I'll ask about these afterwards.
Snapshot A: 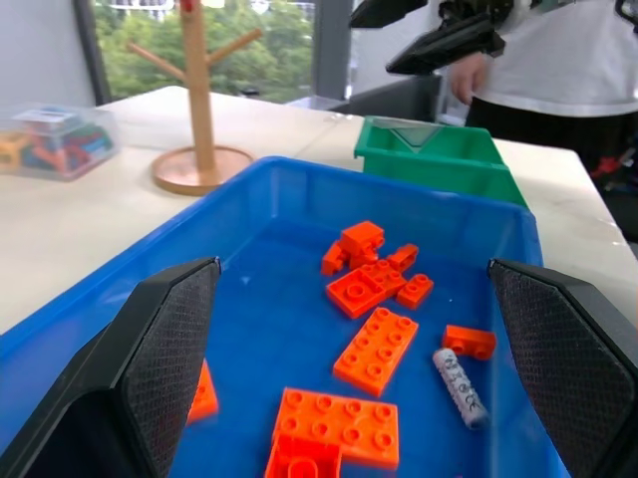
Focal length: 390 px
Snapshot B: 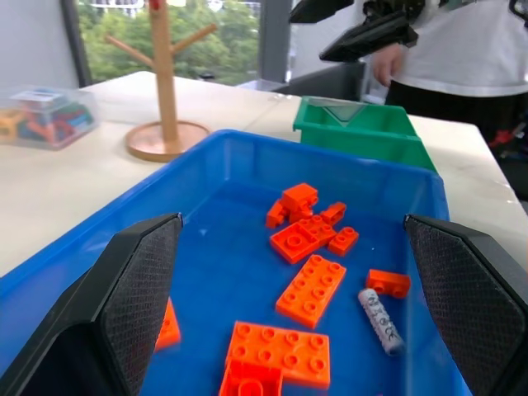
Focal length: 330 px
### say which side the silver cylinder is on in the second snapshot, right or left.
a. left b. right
b. right

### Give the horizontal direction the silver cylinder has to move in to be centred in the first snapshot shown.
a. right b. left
b. left

